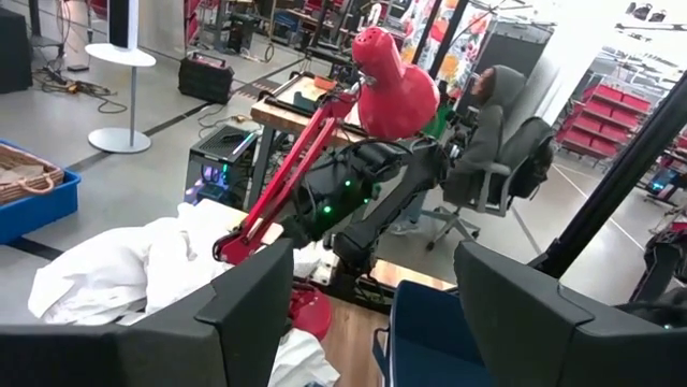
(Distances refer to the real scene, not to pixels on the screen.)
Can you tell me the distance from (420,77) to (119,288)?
0.566m

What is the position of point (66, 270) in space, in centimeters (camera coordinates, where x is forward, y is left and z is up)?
(53.7, 43.7, -11.5)

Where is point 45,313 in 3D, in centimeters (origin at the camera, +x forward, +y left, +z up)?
(51.2, 44.6, -17.4)

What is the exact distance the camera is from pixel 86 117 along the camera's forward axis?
274.4 cm

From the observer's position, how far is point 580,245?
0.634 metres

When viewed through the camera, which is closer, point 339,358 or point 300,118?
point 339,358

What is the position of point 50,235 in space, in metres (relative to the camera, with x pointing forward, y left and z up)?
(1.698, 1.454, -0.195)

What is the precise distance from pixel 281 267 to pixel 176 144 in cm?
309.2

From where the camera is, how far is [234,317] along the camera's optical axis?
0.063 metres

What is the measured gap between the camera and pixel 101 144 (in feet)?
8.107

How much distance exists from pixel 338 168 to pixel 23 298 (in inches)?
64.26

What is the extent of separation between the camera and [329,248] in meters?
0.864

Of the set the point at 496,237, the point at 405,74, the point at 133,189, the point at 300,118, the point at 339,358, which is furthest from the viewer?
the point at 496,237

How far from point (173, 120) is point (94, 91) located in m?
0.751

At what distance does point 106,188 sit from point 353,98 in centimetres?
220.1

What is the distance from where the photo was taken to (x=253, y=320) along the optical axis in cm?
7.2

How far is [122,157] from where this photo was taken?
96.55 inches

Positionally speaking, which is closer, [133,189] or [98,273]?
[98,273]

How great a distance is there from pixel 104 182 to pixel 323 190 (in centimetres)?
221.7

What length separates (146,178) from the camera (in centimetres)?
233.3

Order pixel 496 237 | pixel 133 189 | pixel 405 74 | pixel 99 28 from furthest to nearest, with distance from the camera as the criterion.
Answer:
1. pixel 99 28
2. pixel 496 237
3. pixel 133 189
4. pixel 405 74

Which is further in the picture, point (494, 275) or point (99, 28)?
point (99, 28)

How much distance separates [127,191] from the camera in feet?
7.063
